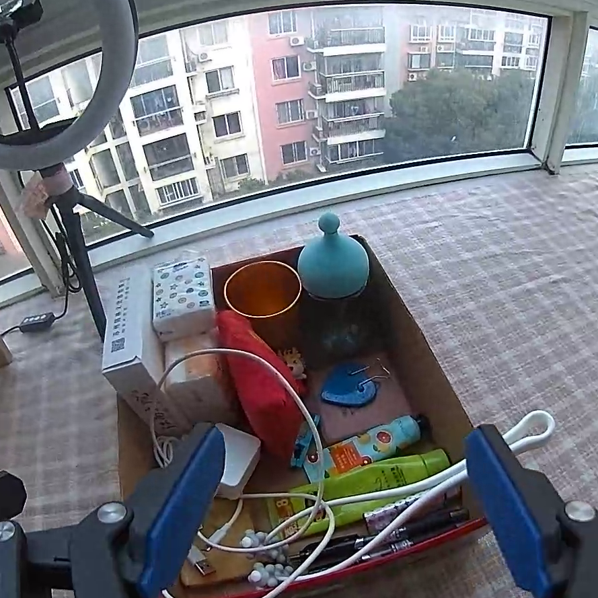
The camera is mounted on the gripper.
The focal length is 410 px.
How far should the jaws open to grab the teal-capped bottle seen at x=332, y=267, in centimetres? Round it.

Approximately 6 centimetres.

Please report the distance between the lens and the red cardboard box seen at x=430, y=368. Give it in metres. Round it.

Approximately 0.32 metres.

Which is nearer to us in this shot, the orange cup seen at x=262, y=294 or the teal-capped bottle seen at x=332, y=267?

The teal-capped bottle.

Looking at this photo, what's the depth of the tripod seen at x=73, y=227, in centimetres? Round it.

Approximately 39 centimetres.

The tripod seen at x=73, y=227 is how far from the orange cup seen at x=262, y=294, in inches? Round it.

Approximately 10 inches.

